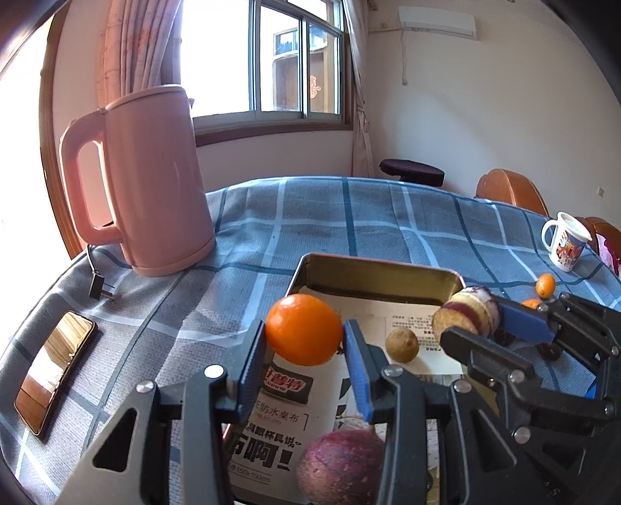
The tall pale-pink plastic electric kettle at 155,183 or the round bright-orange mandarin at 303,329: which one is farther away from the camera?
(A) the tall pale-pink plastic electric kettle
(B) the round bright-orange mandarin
A
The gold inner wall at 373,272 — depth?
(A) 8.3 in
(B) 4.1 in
A
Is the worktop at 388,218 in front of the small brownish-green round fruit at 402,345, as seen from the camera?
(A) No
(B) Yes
A
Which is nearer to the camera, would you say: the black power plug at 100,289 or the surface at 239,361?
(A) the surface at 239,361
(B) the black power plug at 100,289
A
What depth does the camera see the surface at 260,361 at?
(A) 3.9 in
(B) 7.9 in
A
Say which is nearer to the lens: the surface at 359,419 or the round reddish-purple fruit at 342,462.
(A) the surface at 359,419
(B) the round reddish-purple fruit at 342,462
B
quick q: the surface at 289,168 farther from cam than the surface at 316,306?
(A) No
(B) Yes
B
